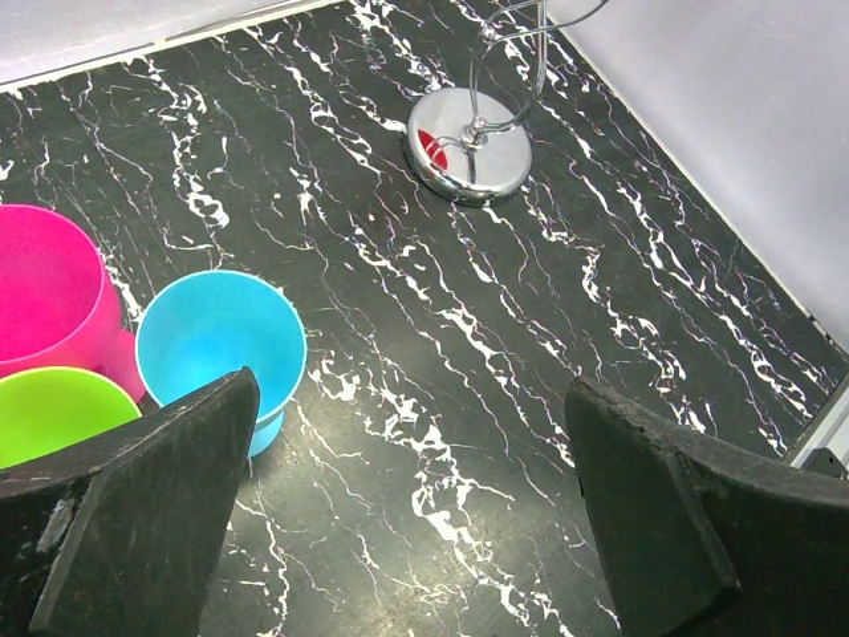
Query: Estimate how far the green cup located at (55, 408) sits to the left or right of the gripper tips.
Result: Left 17.4 cm.
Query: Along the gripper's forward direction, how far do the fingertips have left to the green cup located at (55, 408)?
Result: 4.6 cm.
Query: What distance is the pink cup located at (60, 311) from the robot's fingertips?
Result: 29.2 cm.
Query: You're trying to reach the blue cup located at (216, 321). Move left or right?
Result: Left.
